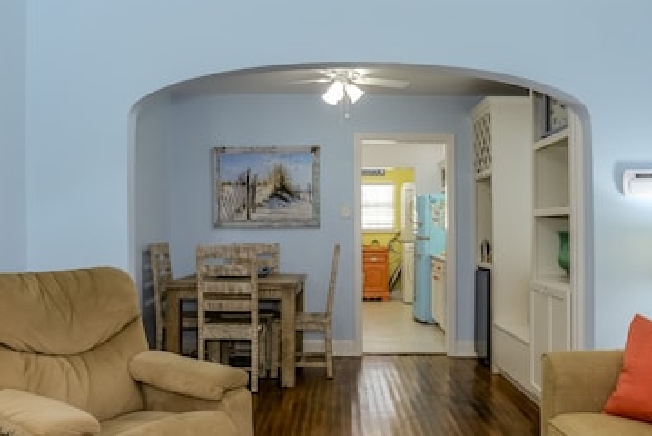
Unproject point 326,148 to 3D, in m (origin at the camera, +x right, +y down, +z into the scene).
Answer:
(0.01, -0.65, 5.72)

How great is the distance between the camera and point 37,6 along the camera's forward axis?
3.45 m

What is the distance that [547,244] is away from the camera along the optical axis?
169 inches

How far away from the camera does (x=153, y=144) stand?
17.2 ft

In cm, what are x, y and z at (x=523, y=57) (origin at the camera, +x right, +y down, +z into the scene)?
(109, -88, 333)

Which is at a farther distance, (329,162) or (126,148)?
(329,162)

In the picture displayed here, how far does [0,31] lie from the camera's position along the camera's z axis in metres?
3.20

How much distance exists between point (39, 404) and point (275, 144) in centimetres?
388

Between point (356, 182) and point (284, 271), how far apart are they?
1066mm

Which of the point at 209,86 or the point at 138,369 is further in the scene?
the point at 209,86

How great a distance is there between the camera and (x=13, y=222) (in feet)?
10.8

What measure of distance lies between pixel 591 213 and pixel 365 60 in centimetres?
150

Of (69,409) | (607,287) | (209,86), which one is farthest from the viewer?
(209,86)

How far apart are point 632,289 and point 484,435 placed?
1.17 metres

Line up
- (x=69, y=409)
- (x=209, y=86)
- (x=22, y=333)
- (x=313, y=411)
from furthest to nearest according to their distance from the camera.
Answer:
(x=209, y=86) > (x=313, y=411) > (x=22, y=333) > (x=69, y=409)

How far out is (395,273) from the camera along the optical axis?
1082 cm

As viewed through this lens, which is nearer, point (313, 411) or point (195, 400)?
point (195, 400)

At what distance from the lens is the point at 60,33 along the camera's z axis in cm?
344

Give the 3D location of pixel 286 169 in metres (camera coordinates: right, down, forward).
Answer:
(-0.36, -0.44, 5.71)

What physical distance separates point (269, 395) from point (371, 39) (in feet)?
8.47

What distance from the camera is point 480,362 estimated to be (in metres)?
5.35

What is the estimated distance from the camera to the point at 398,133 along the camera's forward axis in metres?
5.63

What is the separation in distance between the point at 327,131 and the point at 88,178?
2.71 m
